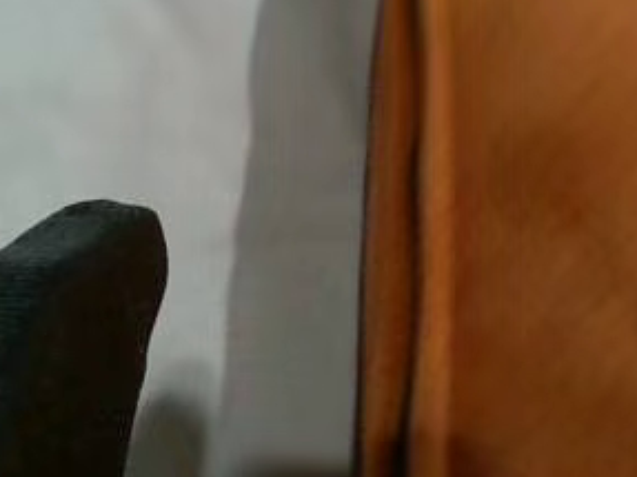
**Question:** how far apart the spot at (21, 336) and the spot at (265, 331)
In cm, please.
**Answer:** roughly 11.1 centimetres

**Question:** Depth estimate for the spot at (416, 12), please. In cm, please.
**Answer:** roughly 18.7 centimetres

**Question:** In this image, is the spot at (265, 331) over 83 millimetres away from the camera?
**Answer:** yes

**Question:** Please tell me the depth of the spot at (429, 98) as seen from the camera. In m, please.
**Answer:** roughly 0.174 metres

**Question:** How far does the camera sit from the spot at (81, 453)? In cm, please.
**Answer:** roughly 8.0 centimetres

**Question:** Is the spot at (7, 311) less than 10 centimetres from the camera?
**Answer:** yes

